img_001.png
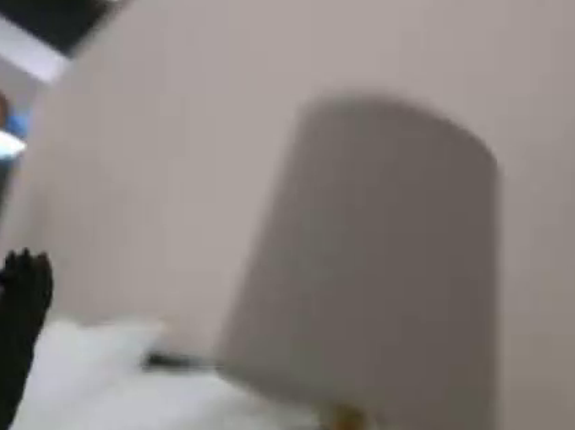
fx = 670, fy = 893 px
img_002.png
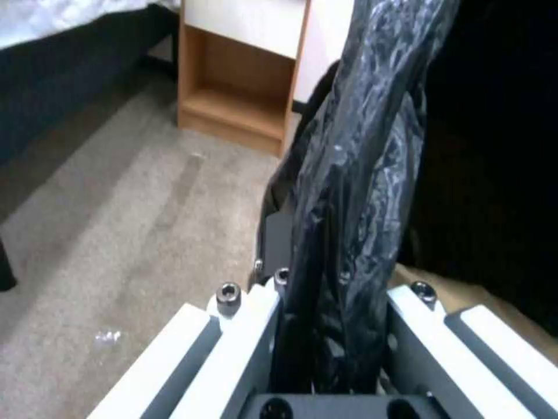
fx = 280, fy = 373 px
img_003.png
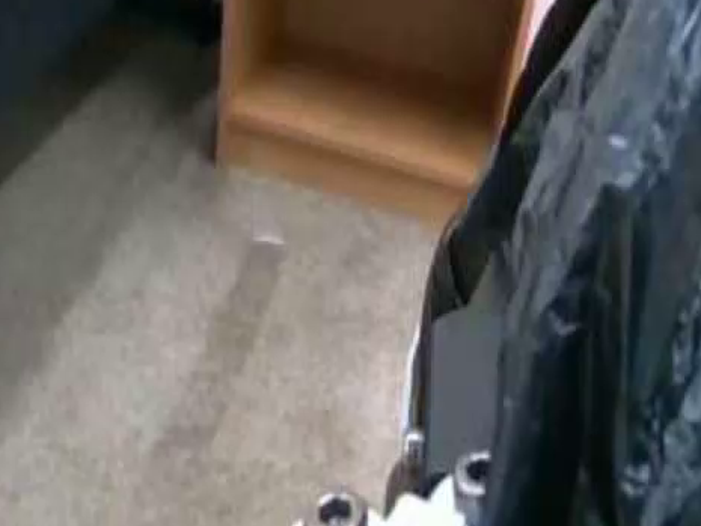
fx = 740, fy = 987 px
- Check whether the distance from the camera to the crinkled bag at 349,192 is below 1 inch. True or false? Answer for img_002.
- false
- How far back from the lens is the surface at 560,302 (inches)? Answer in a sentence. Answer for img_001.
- Along the camera's viewing axis, the surface at 560,302 is 34.0 inches out.
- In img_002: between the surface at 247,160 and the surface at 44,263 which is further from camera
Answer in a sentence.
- For the surface at 247,160 versus the surface at 44,263, the deeper object is the surface at 247,160.
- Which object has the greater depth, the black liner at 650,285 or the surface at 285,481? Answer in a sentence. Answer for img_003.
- Of the pair the black liner at 650,285 and the surface at 285,481, the one farther out is the surface at 285,481.
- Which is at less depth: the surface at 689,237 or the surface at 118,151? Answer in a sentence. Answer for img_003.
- Of the surface at 689,237 and the surface at 118,151, the lower depth value goes to the surface at 689,237.
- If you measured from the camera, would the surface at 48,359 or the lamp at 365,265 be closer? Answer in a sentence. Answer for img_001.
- Between the surface at 48,359 and the lamp at 365,265, the lens is nearest to the lamp at 365,265.
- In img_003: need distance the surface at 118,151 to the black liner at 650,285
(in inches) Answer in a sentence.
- The Euclidean distance from the surface at 118,151 to the black liner at 650,285 measures 41.3 inches.
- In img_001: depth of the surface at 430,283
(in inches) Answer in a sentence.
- Along the camera's viewing axis, the surface at 430,283 is 24.4 inches out.
